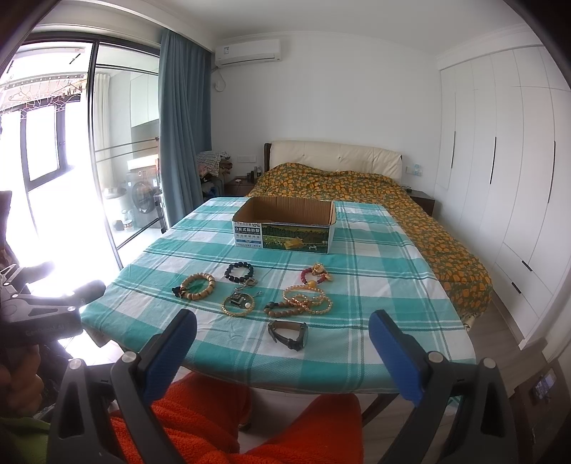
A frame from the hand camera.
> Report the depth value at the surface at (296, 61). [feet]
6.6 feet
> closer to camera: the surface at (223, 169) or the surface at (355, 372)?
the surface at (355, 372)
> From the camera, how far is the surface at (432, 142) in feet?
7.1 feet
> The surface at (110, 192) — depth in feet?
7.6 feet
